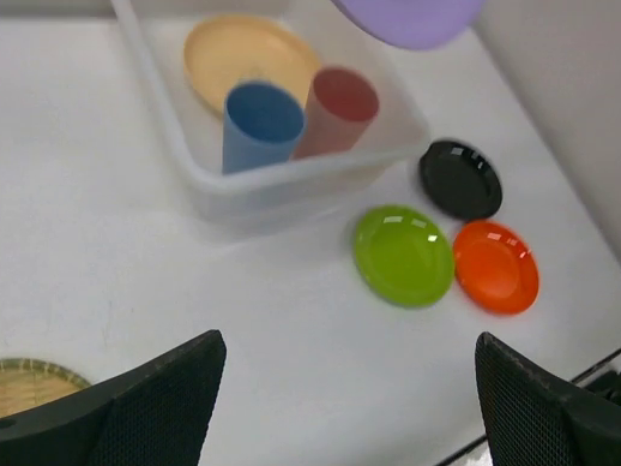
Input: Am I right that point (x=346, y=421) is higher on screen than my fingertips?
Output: no
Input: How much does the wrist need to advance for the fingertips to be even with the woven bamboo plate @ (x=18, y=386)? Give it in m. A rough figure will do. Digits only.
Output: 0.11
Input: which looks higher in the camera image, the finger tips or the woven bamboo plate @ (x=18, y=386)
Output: the finger tips
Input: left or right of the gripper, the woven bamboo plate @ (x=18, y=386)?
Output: left
